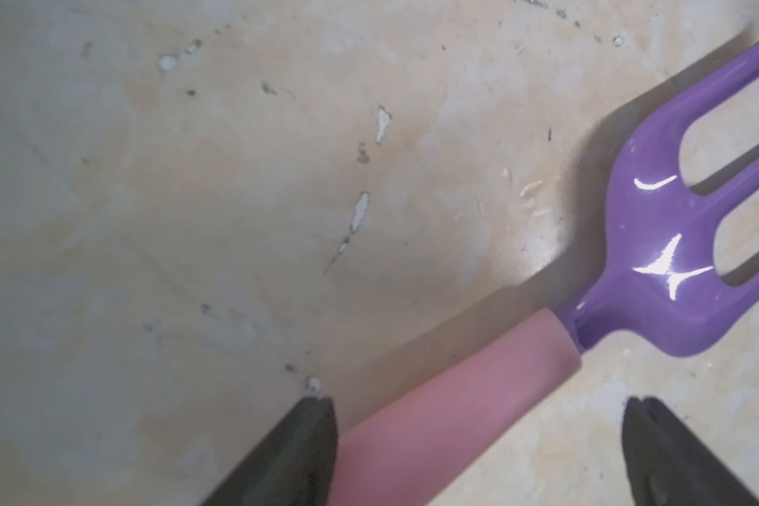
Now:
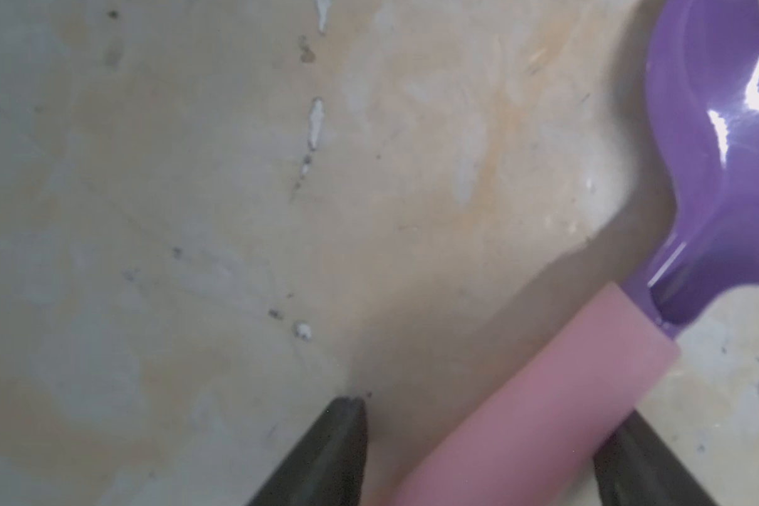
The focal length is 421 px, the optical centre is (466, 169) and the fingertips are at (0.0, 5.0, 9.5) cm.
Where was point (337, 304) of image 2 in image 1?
[348, 362]
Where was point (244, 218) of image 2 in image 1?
[279, 283]
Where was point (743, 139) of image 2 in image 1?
[645, 235]
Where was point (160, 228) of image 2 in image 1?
[192, 284]
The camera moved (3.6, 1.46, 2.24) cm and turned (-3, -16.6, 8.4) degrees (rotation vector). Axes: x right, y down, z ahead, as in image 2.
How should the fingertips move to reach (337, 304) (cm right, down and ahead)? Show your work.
In image 1: (348, 362)
Lens distortion: small
With the camera's turn undone = (348, 362) rotated by (3, 16.6, -8.4) degrees = (500, 337)
Disparity in x = 500 - 337 = 163 px
Pixels from centre = 500 - 466 = 34 px
Depth = (focal length * move right - pixels from centre * move ahead) / disparity = (421 * 3.6 - 34 * 2.24) / 163 = (1515.6 - 76.16) / 163 = 1439.44 / 163 = 8.8 cm
Right of the camera ~ -2.7 cm
Down from the camera ~ 2.6 cm
Offset = (right, down, depth) - fingertips = (-2.7, 2.6, 8.8) - (0.0, 5.0, 9.5) = (-2.7, -2.4, -0.7) cm
Between the fingers? no
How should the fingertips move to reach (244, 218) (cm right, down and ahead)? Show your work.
In image 1: (279, 283)
Lens distortion: small
With the camera's turn undone = (279, 283) rotated by (3, 16.6, -8.4) degrees = (428, 267)
Disparity in x = 428 - 244 = 184 px
Pixels from centre = 428 - 466 = -38 px
Depth = (focal length * move right - pixels from centre * move ahead) / disparity = (421 * 3.6 - (-38) * 2.24) / 184 = (1515.6 - (-85.12)) / 184 = 1600.72 / 184 = 8.7 cm
Right of the camera = (x - centre x) * depth / focal length = (244 - 466) * 8.7 / 421 = -4.6 cm
Down from the camera = (y - centre y) * depth / focal length = (218 - 169) * 8.7 / 421 = 1.0 cm
Offset = (right, down, depth) - fingertips = (-4.6, 1.0, 8.7) - (0.0, 5.0, 9.5) = (-4.6, -4.0, -0.8) cm
Between the fingers? no
